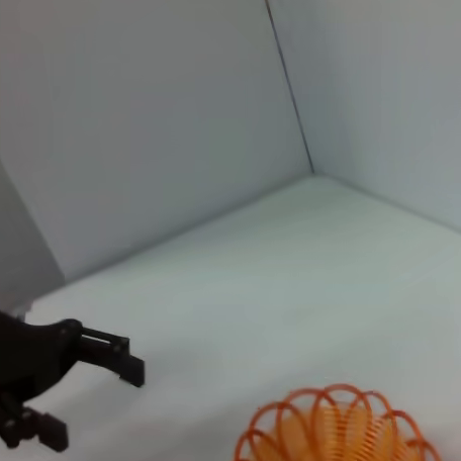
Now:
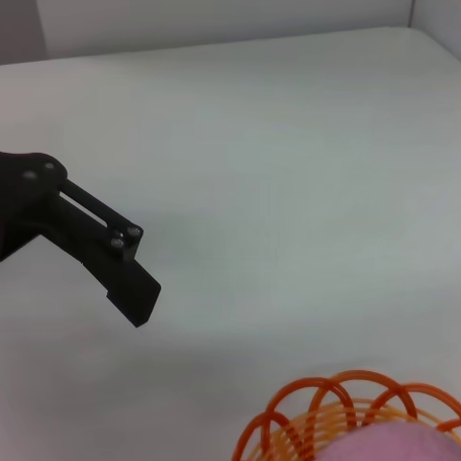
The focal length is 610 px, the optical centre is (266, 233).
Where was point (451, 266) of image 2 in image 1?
[362, 321]
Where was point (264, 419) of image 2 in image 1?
[248, 433]
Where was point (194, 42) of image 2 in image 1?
[166, 236]
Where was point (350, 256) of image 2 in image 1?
[297, 338]
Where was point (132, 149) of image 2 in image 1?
[140, 321]
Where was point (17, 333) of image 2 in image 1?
[96, 455]
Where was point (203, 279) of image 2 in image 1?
[206, 384]
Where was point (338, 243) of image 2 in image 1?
[288, 332]
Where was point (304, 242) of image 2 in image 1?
[266, 339]
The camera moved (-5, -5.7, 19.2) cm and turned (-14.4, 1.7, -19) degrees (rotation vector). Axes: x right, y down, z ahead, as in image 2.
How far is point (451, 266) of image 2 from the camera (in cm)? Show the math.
Match in image 1: (362, 321)
Lens distortion: small
Without the rotation = (362, 321) rotated by (14.4, -1.7, 19) degrees = (335, 193)
Parallax in x = 335 - 451 = -116 px
Pixels from centre = 335 - 266 = 69 px
Depth = (focal length * move right - pixels from centre * move ahead) / parallax = (610 * (-5) - 69 * 19.2) / (-116) = (-3050 - 1324.8) / (-116) = -4374.8 / (-116) = 37.7 cm
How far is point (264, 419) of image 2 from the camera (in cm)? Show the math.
Match in image 1: (248, 433)
Lens distortion: small
Without the rotation = (248, 433) rotated by (14.4, -1.7, 19) degrees = (195, 257)
Parallax in y = 257 - 419 = -162 px
Pixels from centre = 257 - 233 = 24 px
Depth = (focal length * move down - pixels from centre * move ahead) / parallax = (610 * (-5.7) - 24 * 19.2) / (-162) = (-3477 - 460.8) / (-162) = -3937.8 / (-162) = 24.3 cm
